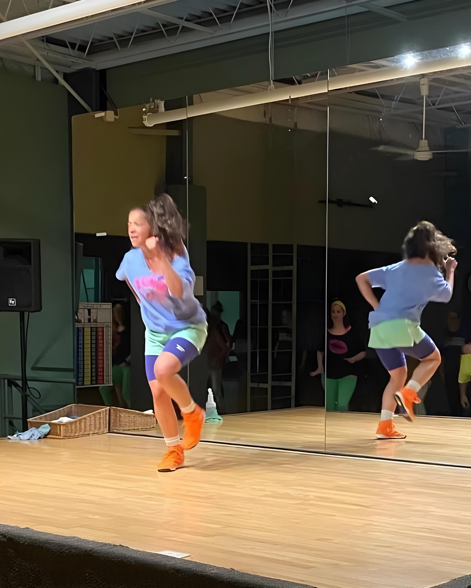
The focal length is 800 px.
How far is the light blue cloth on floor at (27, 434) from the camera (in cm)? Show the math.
Endpoints: (7, 438), (50, 427)
Physical size ≈ 35.8 cm
Size in the image = √((50 − 7)² + (438 − 427)²) = 44 px
Depth = focal length × physical size ÷ size in the image = 800 × 35.8 ÷ 44 = 650.9 cm
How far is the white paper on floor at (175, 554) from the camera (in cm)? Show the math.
Endpoints: (156, 552), (190, 554)
Physical size ≈ 12.4 cm
Size in the image = √((190 − 156)² + (554 − 552)²) = 34 px
Depth = focal length × physical size ÷ size in the image = 800 × 12.4 ÷ 34 = 291.8 cm
